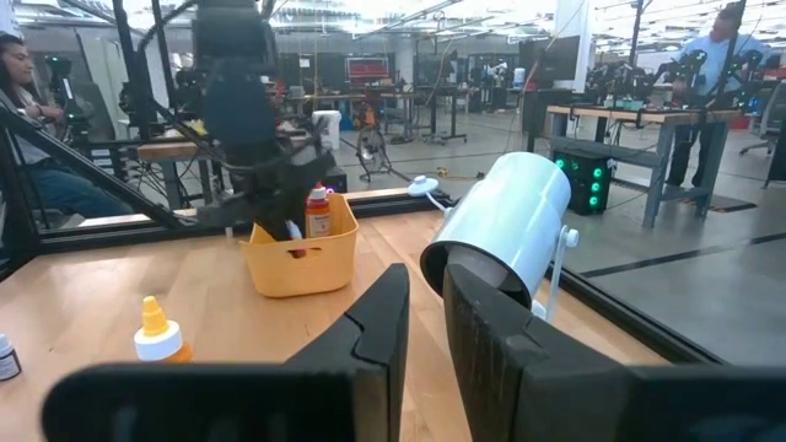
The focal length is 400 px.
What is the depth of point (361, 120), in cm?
435.5
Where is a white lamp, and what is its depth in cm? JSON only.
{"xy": [504, 233], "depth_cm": 34.1}
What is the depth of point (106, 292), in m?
0.497
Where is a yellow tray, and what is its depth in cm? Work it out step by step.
Location: (287, 275)
Edge pixels: (250, 275), (356, 232)
Apparent span = sqrt((356 - 250)^2 + (275 - 232)^2) = 114 px
True span ≈ 13.2 cm
Distance from the camera = focal length * true span / apparent span = 400 * 13.2 / 114 = 46.3 cm
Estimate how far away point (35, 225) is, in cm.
60.9
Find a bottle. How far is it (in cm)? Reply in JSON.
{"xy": [162, 348], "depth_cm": 25.4}
